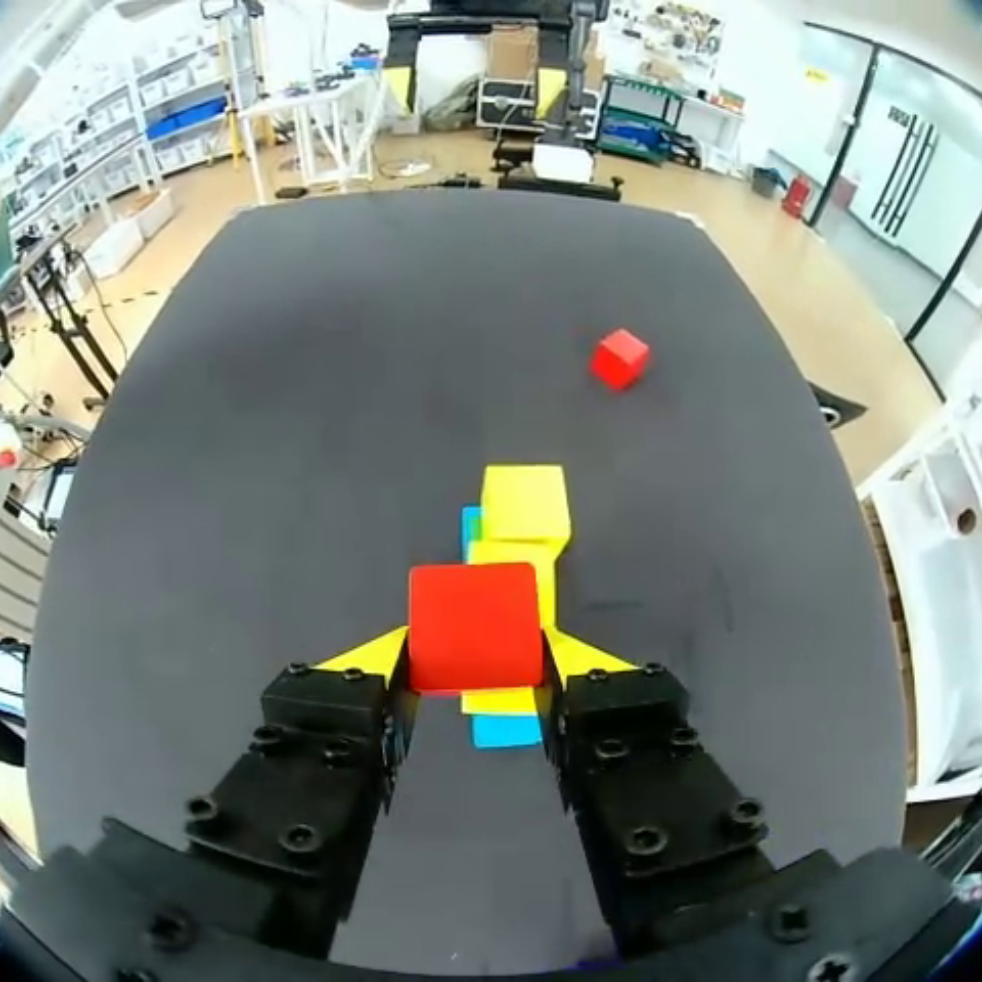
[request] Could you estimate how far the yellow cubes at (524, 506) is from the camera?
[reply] 6.2 inches
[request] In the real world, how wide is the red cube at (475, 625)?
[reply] 1.3 inches
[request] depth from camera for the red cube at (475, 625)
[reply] 4.0 inches
